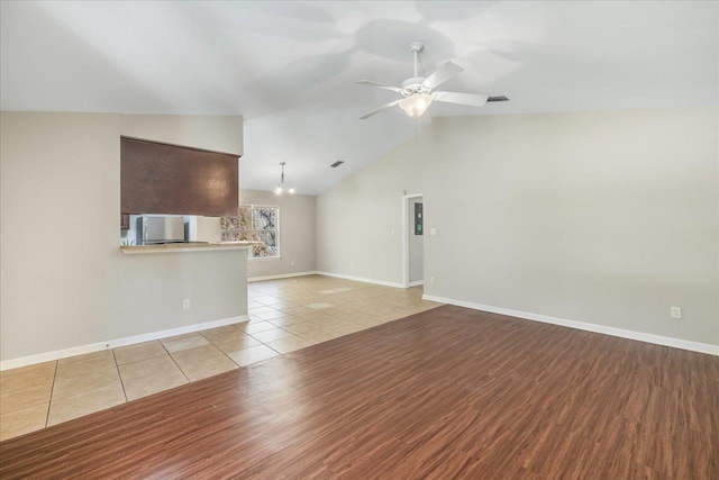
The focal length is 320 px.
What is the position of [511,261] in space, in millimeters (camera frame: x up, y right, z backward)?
(-335, 2389, -5086)

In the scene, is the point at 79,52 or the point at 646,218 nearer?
the point at 79,52

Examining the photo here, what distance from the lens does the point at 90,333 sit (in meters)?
3.64

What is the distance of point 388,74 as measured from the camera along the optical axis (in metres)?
3.77

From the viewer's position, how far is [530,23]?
2.49m

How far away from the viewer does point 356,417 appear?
2.39 meters

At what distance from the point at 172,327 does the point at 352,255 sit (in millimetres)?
5048

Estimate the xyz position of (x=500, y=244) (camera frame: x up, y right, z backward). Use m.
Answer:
(-0.07, 2.26, -5.20)

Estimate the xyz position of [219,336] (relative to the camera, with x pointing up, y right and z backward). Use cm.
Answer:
(-124, -180, -417)

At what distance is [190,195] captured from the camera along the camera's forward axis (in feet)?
14.5

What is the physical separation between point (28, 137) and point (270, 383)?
350 centimetres

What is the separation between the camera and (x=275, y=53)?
9.86 feet

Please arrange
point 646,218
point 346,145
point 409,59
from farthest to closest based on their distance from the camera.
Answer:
point 346,145, point 646,218, point 409,59

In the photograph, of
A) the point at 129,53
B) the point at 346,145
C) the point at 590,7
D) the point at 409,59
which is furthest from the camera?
the point at 346,145

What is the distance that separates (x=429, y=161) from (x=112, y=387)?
5505 millimetres

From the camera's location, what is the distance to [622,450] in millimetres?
2043

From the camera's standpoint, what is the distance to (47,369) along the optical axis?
321 cm

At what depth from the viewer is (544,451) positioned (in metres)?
2.03

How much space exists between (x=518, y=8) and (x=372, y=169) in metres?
5.78

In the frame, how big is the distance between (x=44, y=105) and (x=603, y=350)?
6491mm

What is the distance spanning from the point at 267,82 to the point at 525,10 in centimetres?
256

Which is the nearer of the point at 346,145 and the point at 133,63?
the point at 133,63
